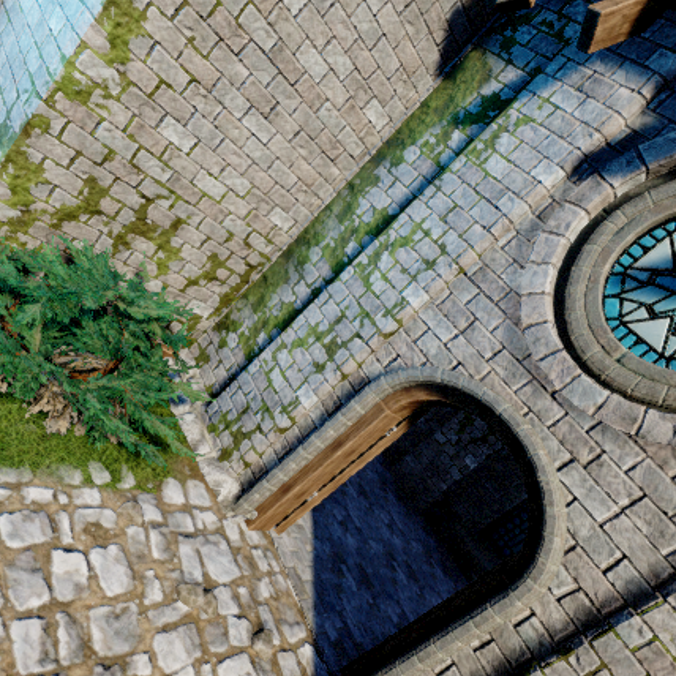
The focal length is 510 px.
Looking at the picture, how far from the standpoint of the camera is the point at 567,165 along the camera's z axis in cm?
461

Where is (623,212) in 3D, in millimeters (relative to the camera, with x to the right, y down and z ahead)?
(2282, -986, 4416)

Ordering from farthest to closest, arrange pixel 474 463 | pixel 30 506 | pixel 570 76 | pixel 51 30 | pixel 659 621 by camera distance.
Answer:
pixel 474 463 → pixel 570 76 → pixel 51 30 → pixel 30 506 → pixel 659 621

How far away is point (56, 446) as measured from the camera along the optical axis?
4275 mm

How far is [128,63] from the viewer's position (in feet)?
14.0

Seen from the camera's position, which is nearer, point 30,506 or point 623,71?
point 30,506

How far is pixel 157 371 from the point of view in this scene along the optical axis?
4.98 meters

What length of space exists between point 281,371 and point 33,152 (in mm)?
3045

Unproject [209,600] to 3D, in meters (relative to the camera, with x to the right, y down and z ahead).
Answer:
(-1.12, 2.28, 4.10)

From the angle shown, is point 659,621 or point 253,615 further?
point 253,615

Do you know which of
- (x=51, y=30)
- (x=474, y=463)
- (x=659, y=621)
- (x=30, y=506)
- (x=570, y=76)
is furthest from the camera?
(x=474, y=463)

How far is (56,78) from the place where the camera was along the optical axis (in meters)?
4.08

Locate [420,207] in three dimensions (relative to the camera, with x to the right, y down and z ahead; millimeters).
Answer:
(794, -1263, 5250)

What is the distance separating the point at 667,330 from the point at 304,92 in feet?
12.7

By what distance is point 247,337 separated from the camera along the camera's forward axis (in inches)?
247

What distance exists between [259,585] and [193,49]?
4924mm

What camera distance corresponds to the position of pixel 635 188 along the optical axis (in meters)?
4.52

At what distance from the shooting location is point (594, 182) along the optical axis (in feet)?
14.7

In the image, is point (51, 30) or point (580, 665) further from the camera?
point (51, 30)

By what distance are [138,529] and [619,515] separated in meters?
3.83

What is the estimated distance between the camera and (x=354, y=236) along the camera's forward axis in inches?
231

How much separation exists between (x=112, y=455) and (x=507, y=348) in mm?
3763

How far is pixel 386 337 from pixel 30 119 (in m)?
3.59
